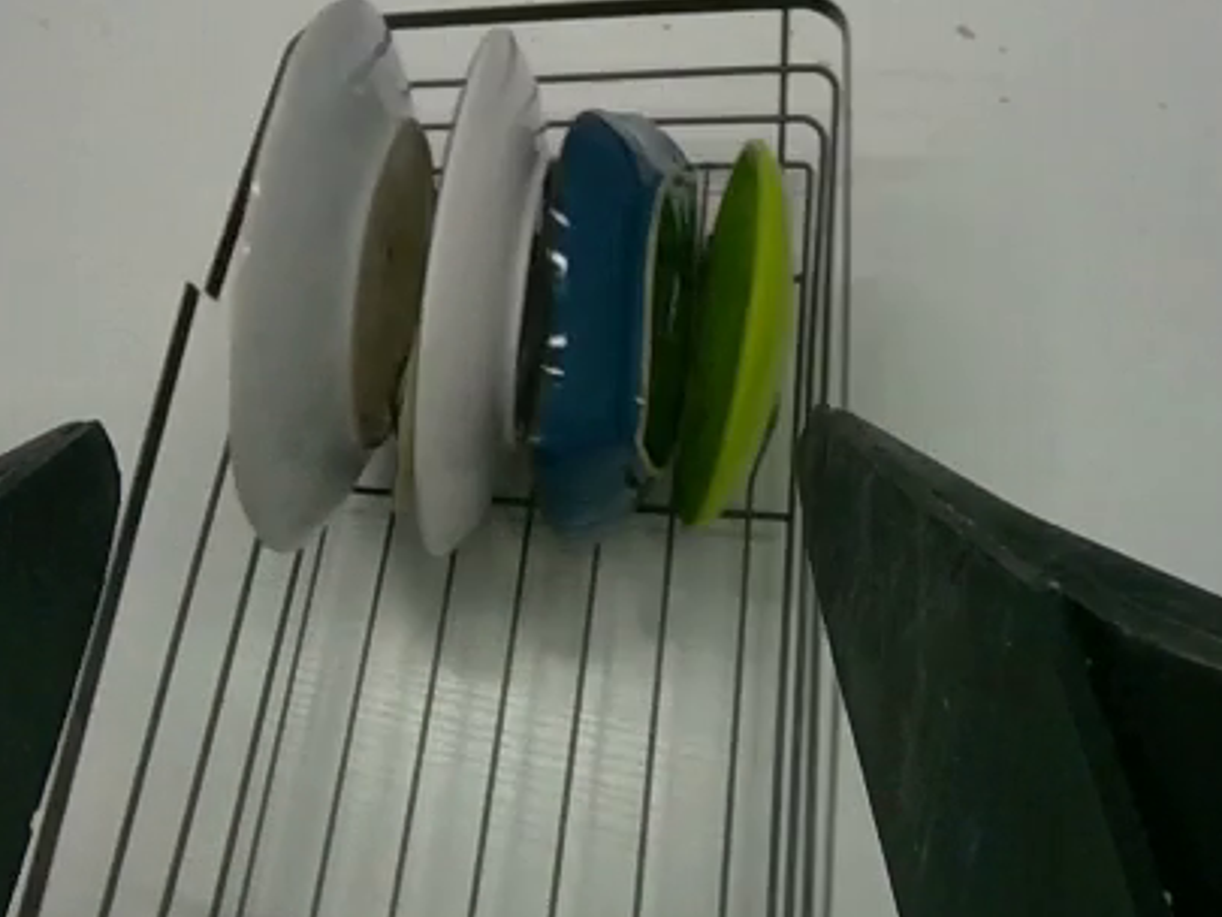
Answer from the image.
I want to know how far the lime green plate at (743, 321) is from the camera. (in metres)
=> 0.388 m
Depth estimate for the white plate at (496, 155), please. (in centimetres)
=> 38.4 cm
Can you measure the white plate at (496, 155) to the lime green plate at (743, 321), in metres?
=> 0.096 m
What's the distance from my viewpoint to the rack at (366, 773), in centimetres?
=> 47.0 cm
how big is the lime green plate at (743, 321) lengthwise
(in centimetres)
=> 12.8 cm
